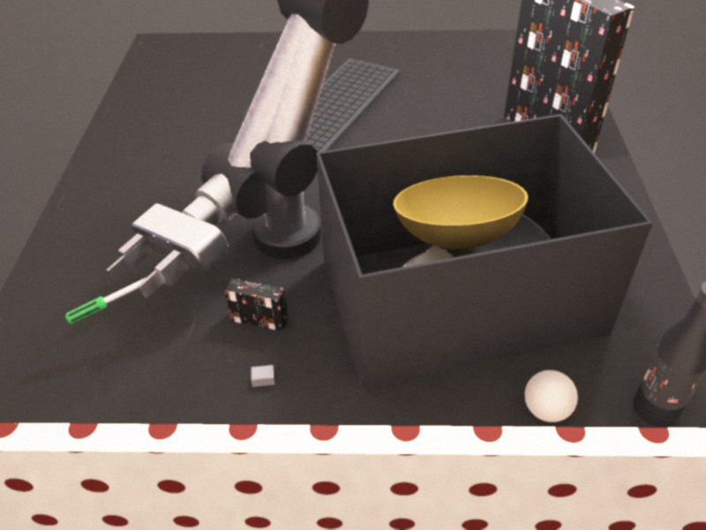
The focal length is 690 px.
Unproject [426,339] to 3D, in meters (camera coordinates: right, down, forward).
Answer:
(0.099, 0.100, 0.921)

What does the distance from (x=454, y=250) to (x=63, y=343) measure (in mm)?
605

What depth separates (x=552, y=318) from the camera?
37.62 inches

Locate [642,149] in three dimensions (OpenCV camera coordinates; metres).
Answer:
(1.046, -0.417, 2.491)

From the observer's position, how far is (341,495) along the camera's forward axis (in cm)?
47.4

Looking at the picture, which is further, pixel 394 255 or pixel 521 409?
pixel 394 255

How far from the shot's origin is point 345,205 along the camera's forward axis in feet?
3.49

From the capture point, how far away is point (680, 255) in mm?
2098

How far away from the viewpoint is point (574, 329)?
98.7 cm

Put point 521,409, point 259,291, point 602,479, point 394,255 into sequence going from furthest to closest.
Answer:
point 394,255 → point 259,291 → point 521,409 → point 602,479

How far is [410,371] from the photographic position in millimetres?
963

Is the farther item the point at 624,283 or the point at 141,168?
the point at 141,168

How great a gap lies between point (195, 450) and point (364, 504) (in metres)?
0.13

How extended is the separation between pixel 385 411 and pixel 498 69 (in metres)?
0.96

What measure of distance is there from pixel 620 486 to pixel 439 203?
0.63 meters

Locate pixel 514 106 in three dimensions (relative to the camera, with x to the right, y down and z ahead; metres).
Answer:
(0.328, -0.323, 1.402)

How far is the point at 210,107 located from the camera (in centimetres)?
149.4

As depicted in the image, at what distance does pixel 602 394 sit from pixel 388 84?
2.843 feet

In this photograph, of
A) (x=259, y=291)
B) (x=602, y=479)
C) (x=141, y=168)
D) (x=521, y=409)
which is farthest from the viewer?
(x=141, y=168)

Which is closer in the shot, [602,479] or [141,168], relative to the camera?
[602,479]

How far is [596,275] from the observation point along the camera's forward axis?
0.91 m

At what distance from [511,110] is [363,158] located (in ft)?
1.75

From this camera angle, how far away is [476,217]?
40.13 inches
